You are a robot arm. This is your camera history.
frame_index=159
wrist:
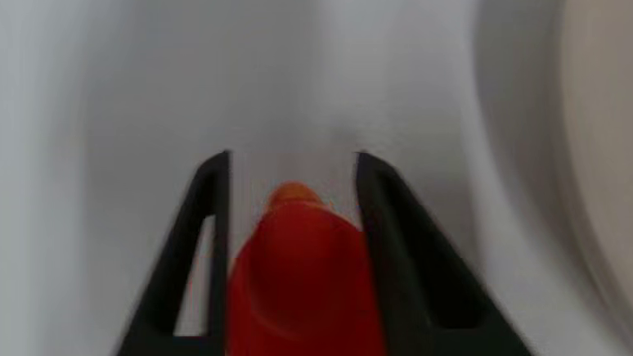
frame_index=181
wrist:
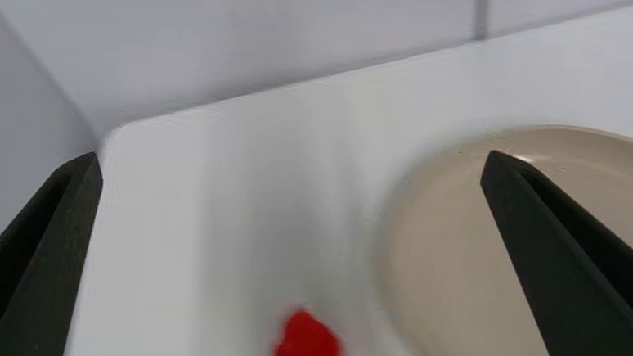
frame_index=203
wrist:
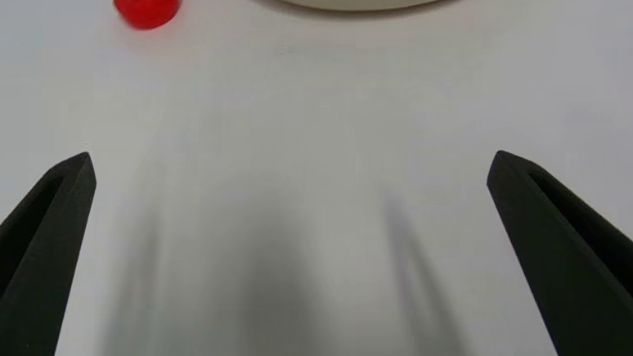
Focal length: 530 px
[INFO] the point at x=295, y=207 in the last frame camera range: 23.1 centimetres
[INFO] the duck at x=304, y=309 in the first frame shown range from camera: 10.6 centimetres
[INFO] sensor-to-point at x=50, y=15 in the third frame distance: 37.7 centimetres
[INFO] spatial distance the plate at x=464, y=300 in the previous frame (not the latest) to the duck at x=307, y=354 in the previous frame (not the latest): 11.1 centimetres
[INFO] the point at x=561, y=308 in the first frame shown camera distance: 14.2 centimetres
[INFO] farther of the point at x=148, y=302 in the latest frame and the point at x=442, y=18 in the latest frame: the point at x=442, y=18 in the latest frame
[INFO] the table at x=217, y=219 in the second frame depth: 44.2 centimetres
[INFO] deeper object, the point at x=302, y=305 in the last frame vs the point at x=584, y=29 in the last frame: the point at x=584, y=29 in the last frame
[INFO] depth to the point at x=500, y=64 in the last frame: 28.1 centimetres
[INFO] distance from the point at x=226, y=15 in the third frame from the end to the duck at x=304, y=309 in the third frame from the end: 10.4 centimetres
